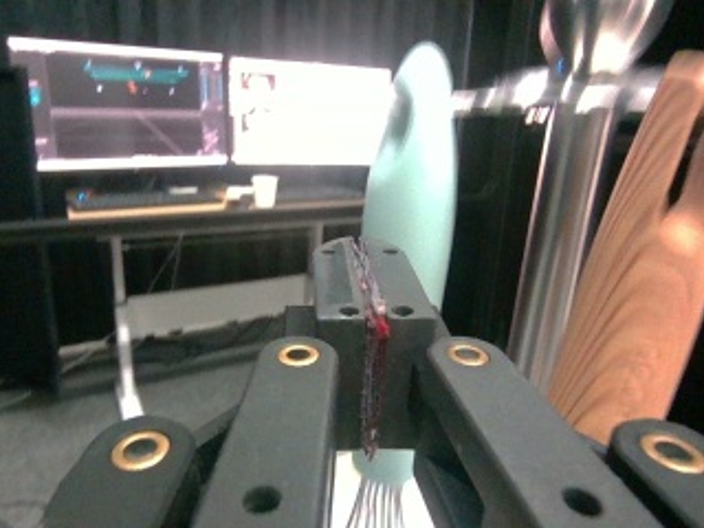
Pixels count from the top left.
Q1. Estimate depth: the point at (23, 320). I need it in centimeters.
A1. about 143.2 centimeters

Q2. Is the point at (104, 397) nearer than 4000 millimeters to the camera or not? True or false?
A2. true

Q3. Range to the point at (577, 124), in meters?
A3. about 0.141 meters

